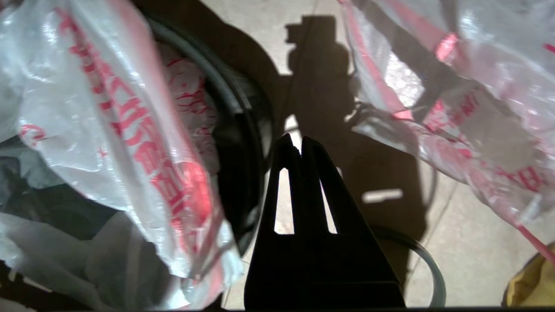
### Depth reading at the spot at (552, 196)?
0.211 meters, roughly.

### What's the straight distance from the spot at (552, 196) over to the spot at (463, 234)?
It comes to 0.308 meters.

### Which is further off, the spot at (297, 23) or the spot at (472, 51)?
The spot at (297, 23) is the farther one.

